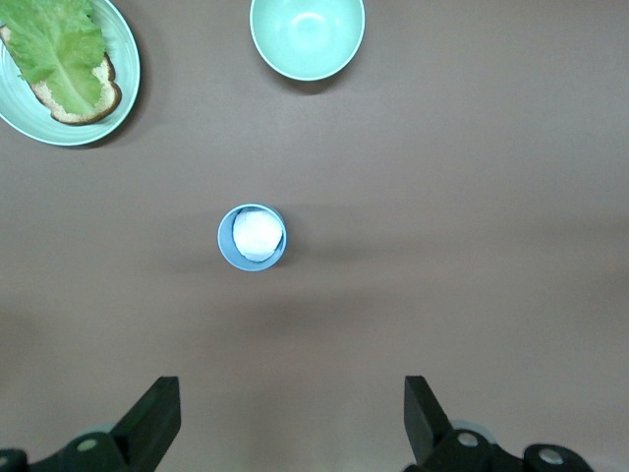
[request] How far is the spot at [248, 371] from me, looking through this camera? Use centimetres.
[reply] 58.7
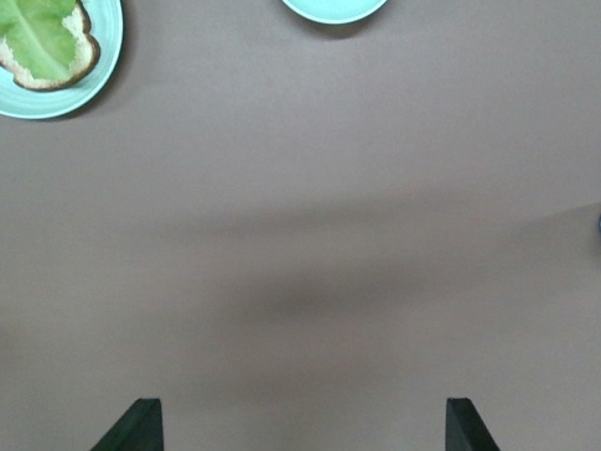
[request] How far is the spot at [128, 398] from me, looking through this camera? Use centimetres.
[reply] 61.3
